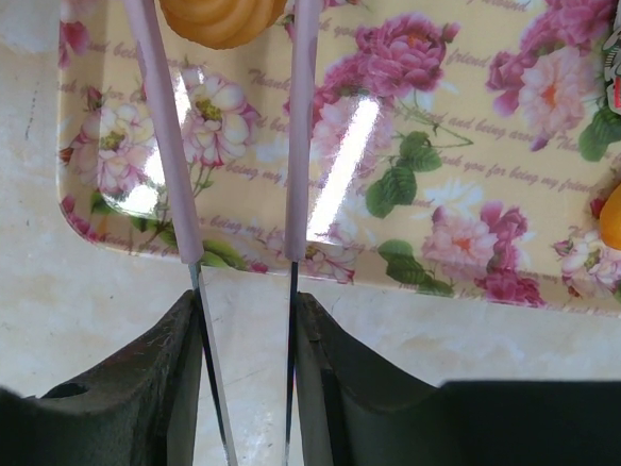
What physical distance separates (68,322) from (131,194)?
0.07 metres

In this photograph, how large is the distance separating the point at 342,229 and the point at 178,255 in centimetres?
6.8

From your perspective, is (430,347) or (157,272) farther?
(430,347)

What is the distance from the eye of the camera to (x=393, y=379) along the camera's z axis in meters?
0.08

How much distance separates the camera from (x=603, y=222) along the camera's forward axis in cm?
20.0

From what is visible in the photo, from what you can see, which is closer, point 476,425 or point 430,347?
point 476,425

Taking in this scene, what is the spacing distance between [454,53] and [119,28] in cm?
12.2

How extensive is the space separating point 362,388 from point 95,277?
0.15m

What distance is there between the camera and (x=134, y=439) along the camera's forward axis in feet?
0.20

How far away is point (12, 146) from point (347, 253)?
0.14 metres

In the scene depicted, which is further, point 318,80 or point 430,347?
point 430,347

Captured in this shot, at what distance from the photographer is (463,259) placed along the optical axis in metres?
0.21

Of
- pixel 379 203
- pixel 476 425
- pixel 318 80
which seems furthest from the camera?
pixel 379 203

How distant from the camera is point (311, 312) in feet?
0.40

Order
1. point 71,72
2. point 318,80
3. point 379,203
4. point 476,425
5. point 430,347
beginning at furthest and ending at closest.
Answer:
point 430,347
point 379,203
point 318,80
point 71,72
point 476,425

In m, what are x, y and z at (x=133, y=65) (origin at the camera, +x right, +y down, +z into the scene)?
(-0.064, -0.060, 0.160)

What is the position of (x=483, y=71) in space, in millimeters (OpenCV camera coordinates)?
(64, -61, 180)

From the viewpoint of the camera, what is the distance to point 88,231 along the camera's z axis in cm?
16.3

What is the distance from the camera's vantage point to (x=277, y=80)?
0.553ft

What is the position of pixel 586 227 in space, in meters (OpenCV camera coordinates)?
(0.119, -0.002, 0.210)

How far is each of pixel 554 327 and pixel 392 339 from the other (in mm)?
79

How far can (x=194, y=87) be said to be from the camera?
0.17 metres

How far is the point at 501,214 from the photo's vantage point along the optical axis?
201 mm
